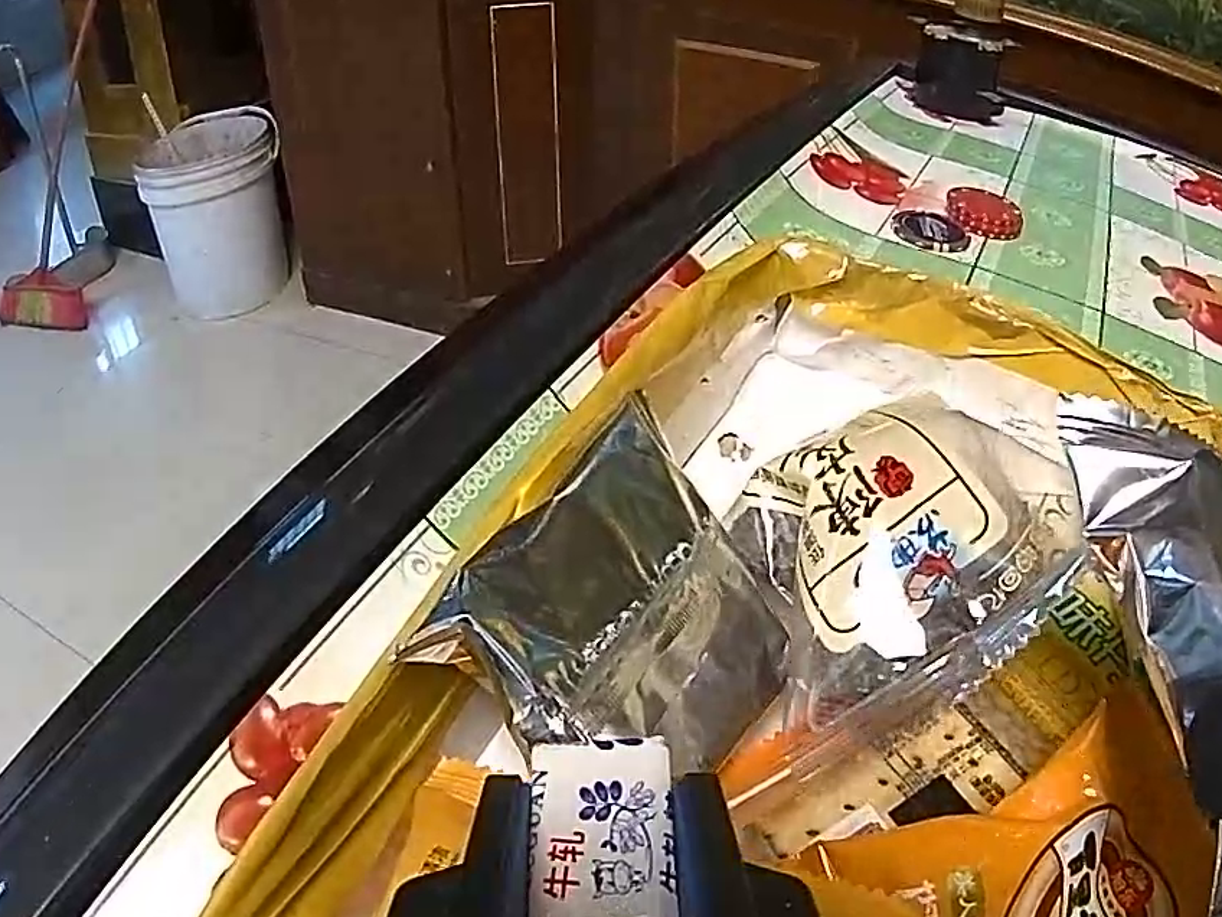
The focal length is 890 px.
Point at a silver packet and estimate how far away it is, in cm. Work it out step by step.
Position in the image: (613, 610)
Opposite edges: (514, 520), (737, 742)
Size in the image = sqrt((737 - 514)**2 + (742 - 520)**2) = 315 px
True size ~ 5.7 cm
Distance = focal length * true size / size in the image = 890 * 5.7 / 315 = 16.1 cm
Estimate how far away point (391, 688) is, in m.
0.15
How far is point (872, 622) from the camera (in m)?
0.16
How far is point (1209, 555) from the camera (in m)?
0.11
